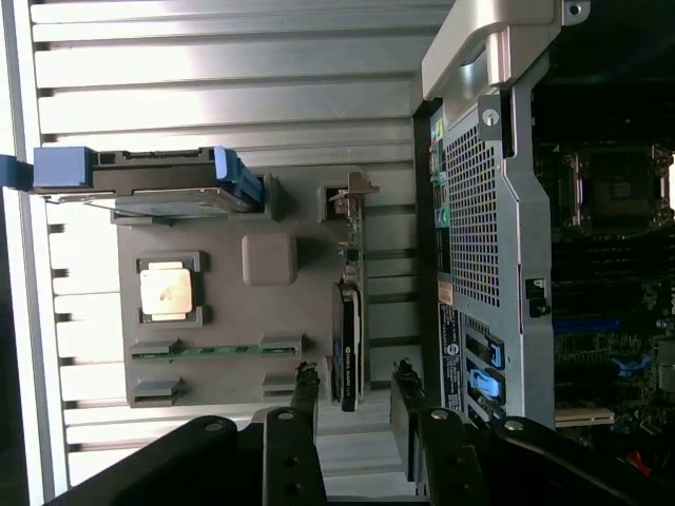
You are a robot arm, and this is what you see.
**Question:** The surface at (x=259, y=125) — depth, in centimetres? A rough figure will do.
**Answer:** 37

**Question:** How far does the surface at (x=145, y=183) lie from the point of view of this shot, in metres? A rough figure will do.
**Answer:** 0.21

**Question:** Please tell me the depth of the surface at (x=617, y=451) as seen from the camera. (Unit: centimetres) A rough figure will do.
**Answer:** 36

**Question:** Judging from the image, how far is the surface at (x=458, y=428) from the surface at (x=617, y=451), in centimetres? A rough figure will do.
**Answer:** 36

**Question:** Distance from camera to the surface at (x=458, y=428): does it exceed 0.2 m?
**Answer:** nope

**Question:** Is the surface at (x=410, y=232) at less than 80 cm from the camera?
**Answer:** yep

